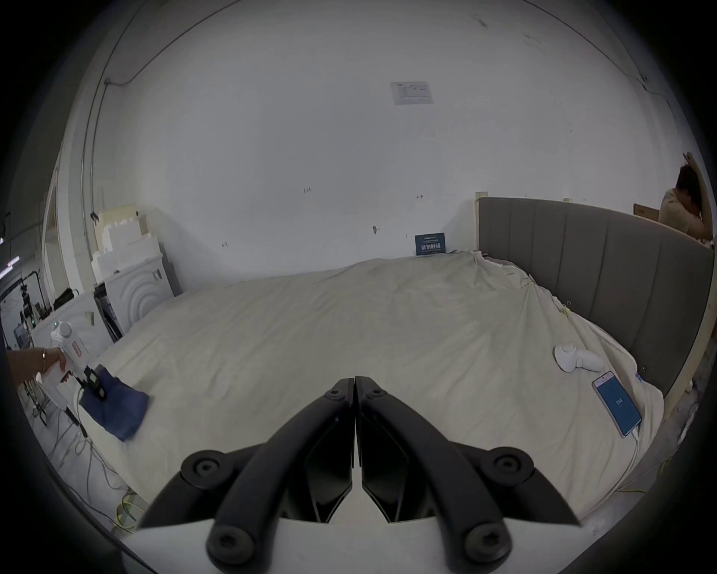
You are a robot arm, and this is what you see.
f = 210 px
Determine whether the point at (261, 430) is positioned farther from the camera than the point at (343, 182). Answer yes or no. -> no
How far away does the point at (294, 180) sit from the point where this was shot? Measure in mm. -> 1062 mm
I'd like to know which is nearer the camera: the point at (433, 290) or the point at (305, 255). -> the point at (433, 290)
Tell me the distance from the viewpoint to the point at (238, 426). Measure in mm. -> 302 mm
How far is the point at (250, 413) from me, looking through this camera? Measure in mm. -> 332 mm
